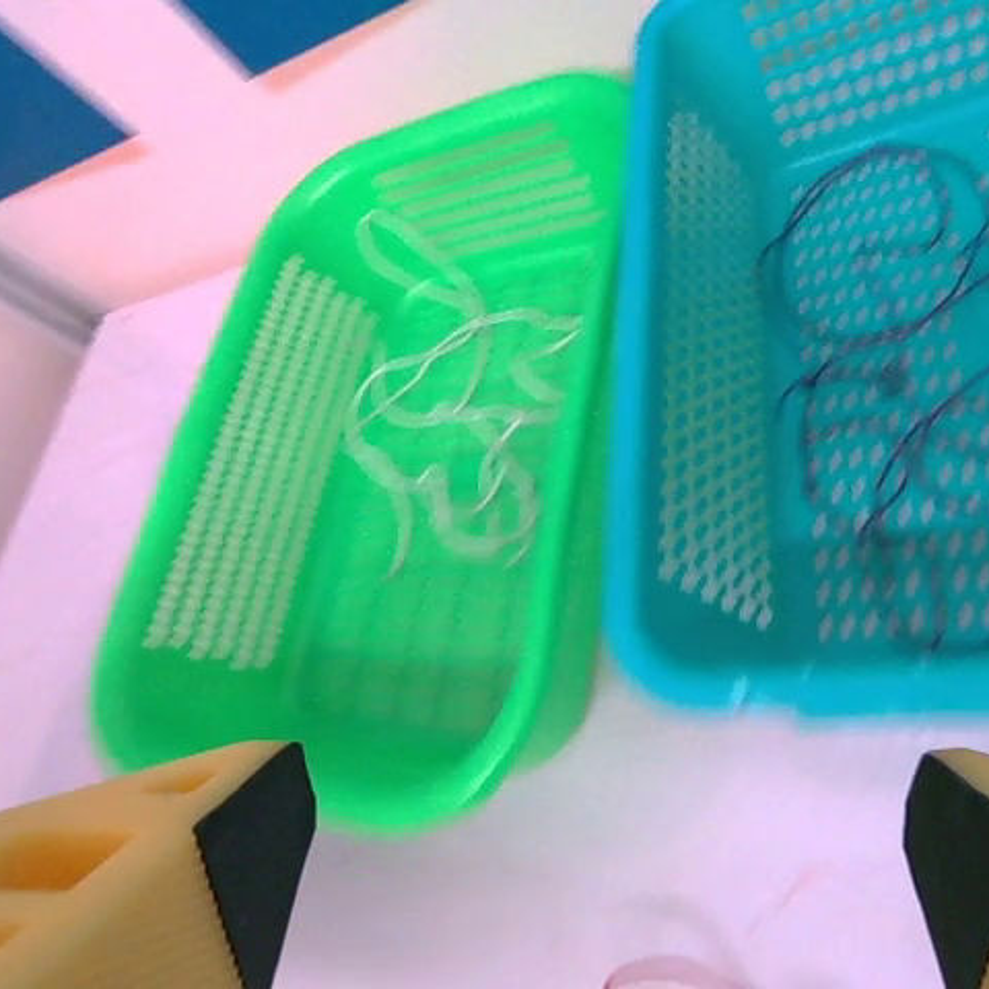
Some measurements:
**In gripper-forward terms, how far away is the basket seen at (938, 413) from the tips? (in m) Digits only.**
0.258

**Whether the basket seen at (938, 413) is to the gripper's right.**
yes

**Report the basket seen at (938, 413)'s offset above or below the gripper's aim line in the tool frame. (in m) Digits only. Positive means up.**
-0.052

